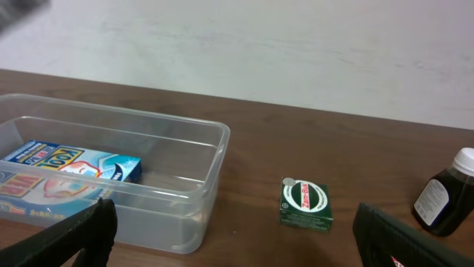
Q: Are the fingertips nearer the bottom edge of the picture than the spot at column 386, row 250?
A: no
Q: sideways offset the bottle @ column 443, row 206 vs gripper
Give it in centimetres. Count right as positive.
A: 24.7
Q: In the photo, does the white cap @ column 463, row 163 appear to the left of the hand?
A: no
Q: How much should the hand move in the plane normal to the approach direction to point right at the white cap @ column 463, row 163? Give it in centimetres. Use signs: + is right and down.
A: [25.4, 7.1]
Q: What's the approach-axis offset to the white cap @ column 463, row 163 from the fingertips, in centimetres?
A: 15.8
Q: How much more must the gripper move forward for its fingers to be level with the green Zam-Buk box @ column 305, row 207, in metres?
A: 0.156
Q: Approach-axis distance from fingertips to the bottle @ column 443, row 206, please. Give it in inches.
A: 6.0
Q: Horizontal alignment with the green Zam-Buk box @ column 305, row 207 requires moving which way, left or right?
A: right
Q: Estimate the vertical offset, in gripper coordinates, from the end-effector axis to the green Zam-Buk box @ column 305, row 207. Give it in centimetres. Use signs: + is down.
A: 13.2
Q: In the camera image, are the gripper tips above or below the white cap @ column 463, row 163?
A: below
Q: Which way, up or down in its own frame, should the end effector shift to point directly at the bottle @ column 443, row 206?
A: down
